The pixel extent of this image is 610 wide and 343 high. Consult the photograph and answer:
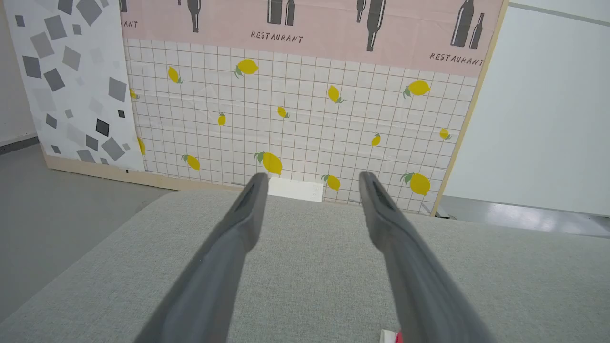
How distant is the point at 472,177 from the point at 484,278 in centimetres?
96.3

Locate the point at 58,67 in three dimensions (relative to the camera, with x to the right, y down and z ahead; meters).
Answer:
(-0.967, -0.382, 0.896)

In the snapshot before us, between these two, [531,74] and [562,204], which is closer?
[531,74]

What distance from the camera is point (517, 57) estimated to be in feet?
2.857

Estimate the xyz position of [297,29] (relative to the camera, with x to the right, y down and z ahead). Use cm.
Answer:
(-1.4, -43.7, 76.5)

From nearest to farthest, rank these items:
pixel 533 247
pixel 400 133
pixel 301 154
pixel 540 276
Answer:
pixel 540 276, pixel 533 247, pixel 400 133, pixel 301 154

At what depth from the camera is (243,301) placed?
0.243 m

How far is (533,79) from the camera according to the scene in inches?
35.14

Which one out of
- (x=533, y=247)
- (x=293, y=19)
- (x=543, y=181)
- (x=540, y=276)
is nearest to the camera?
(x=540, y=276)

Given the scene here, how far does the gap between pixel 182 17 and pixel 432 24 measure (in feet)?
2.677

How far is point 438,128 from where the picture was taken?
0.831m

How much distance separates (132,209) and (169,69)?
571 mm

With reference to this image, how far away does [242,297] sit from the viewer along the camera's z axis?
0.809 feet

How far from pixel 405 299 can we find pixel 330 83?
81.5 cm

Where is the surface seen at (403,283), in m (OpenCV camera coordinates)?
(0.033, 0.039, 0.076)

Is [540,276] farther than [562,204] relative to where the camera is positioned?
No

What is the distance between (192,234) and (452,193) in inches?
46.19

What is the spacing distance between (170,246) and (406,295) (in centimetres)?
32.7

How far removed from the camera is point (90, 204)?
936 millimetres

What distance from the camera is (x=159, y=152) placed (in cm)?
100.9

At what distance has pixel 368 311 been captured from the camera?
0.790 ft

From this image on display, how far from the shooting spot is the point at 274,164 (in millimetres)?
965
